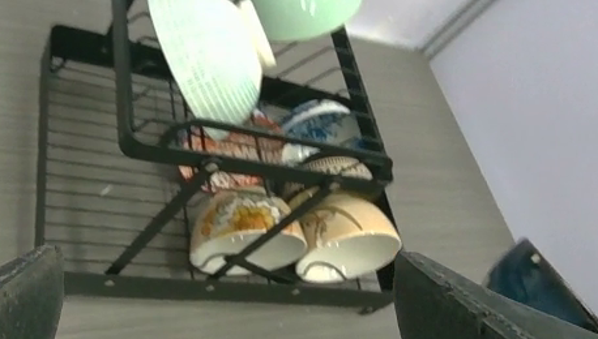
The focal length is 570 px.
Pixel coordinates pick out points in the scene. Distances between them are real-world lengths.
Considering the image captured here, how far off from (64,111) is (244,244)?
255mm

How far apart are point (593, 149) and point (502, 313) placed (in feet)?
2.953

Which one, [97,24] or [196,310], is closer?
[196,310]

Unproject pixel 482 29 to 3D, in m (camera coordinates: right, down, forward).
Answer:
(0.323, -0.249, 1.057)

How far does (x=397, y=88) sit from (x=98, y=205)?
0.609 meters

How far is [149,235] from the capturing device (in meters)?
0.410

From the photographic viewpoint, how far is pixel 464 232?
886 millimetres

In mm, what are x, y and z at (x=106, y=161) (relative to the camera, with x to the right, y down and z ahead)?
(-208, -9, 589)

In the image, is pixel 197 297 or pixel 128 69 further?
pixel 197 297

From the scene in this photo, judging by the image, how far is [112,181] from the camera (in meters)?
0.579

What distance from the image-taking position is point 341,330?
649 mm

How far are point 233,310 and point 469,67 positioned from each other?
2.309 ft

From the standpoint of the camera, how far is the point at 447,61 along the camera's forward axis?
3.644 ft

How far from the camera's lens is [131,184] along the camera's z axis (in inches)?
23.25

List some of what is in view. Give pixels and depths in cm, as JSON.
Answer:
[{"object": "rack", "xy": [75, 214], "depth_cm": 53.5}]

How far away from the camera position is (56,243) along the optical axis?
508 millimetres

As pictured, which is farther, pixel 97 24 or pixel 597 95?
pixel 597 95

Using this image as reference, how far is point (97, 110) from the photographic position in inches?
24.25
